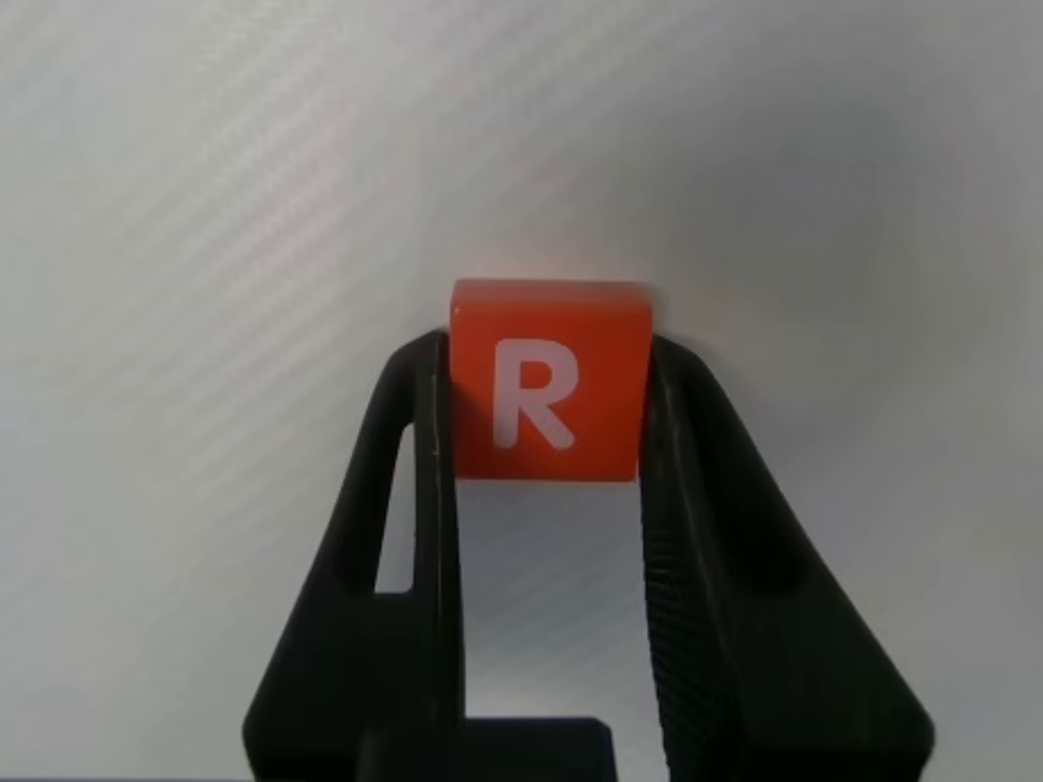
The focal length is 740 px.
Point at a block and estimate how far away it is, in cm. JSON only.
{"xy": [546, 335], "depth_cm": 10.6}
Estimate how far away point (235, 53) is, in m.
0.10
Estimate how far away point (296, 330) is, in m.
0.12
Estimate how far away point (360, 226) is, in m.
0.11
